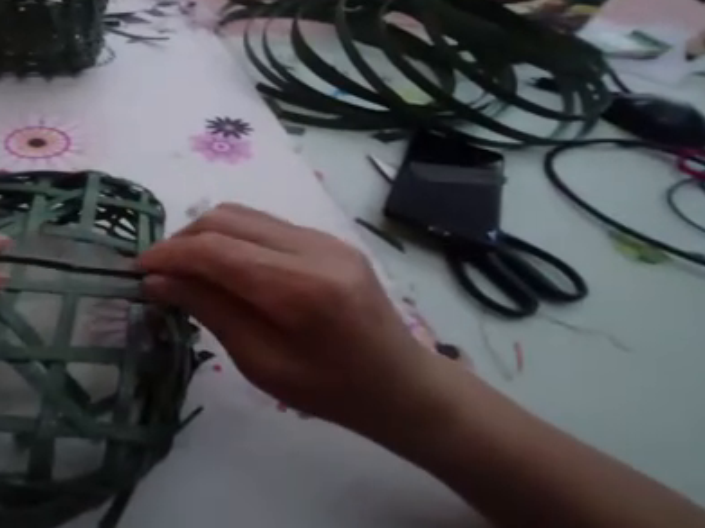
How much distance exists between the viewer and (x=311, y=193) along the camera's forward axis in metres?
0.450

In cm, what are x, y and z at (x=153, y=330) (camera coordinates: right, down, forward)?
(-8.5, 4.0, 24.9)

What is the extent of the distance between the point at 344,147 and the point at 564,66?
0.362 metres

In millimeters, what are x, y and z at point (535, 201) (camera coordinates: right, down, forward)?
(139, -72, 532)

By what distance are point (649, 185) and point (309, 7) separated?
1.236 feet

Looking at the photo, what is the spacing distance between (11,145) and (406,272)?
0.314m

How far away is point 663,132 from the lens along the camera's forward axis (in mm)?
673

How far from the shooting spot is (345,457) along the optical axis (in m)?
0.319

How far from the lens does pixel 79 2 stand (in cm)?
38.3

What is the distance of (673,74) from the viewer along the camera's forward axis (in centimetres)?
80.4

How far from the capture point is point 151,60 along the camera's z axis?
498mm

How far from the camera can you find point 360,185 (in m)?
0.477

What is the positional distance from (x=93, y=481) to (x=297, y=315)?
116mm

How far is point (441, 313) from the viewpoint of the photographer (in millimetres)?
420

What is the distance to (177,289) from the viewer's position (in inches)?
8.04

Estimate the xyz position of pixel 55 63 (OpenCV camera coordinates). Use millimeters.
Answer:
(-250, -227, 417)
